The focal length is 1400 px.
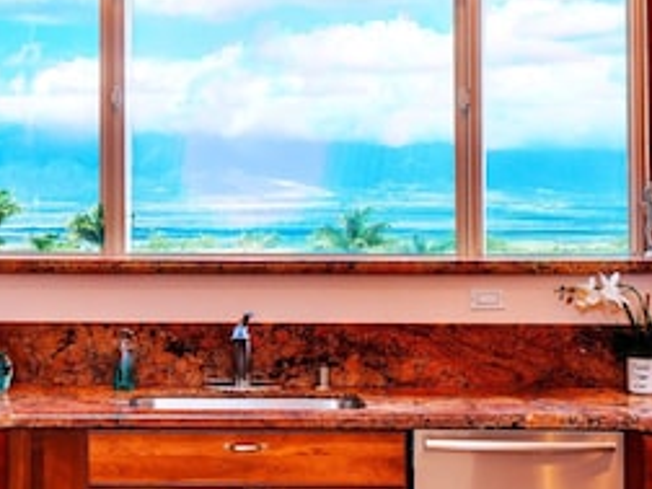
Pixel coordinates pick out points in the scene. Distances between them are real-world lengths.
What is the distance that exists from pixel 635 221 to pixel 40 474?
2.03 metres

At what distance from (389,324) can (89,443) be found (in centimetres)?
109

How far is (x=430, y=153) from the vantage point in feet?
15.0

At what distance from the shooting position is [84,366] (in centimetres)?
448

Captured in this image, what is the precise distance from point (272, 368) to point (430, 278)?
22.9 inches

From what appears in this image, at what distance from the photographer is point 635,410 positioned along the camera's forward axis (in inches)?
156

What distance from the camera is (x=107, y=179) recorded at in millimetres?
4529

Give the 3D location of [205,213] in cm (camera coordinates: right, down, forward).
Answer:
(-39, -10, 457)

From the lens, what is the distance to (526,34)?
15.0 ft

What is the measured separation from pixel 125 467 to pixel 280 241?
1012 millimetres

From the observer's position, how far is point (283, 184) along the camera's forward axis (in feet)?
15.1

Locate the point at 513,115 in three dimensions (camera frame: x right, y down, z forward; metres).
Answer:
(0.61, -0.42, 4.57)

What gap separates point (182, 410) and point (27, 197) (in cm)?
98

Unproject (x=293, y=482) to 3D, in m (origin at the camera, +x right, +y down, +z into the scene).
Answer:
(-0.09, 0.67, 3.92)

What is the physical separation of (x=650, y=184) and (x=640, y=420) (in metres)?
0.93

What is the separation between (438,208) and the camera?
458cm

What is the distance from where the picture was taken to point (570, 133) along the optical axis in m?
4.57

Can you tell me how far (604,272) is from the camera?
4470 mm
